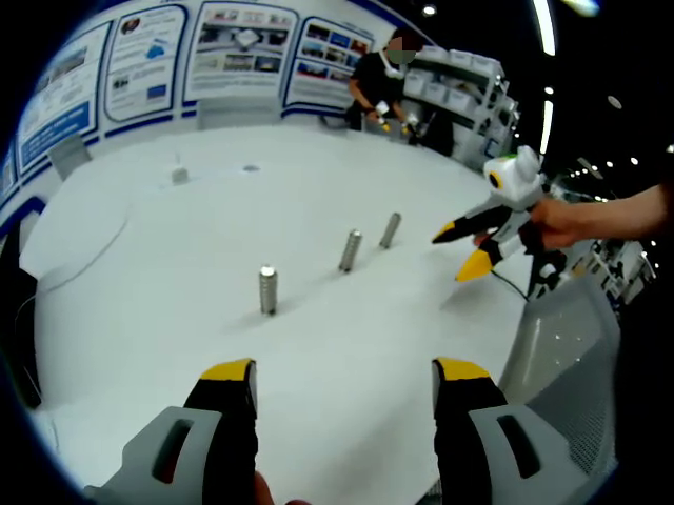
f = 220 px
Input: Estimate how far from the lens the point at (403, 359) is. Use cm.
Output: 20.3
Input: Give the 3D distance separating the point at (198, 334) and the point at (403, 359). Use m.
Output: 0.201
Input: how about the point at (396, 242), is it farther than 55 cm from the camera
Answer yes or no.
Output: No.
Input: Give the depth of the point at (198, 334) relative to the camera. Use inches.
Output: 6.7
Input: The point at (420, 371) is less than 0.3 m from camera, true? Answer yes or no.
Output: Yes.
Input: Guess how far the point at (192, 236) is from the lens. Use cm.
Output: 26.0
